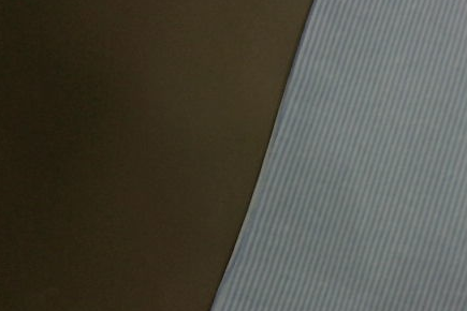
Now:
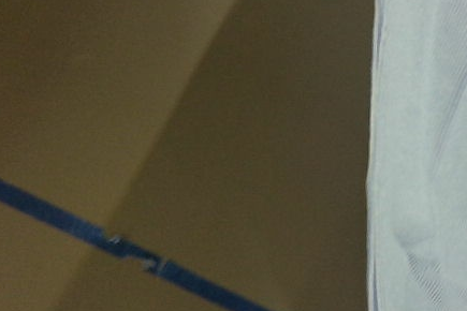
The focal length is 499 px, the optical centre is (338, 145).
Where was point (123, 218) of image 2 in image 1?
out of view
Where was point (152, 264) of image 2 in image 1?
out of view
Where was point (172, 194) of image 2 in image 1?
out of view
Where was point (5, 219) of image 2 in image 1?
out of view
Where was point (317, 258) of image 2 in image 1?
out of view
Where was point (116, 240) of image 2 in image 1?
out of view
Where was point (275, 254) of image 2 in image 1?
out of view
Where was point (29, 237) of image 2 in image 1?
out of view
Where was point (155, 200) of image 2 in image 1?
out of view
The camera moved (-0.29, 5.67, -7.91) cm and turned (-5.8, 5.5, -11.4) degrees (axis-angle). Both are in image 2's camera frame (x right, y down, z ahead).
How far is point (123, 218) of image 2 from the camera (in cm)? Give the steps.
Same point in image 1: out of view, so can't triangulate
Depth by eye ≈ 26.9 cm
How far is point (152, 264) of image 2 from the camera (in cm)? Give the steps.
Same point in image 1: out of view, so can't triangulate
Depth by eye ≈ 27.4 cm
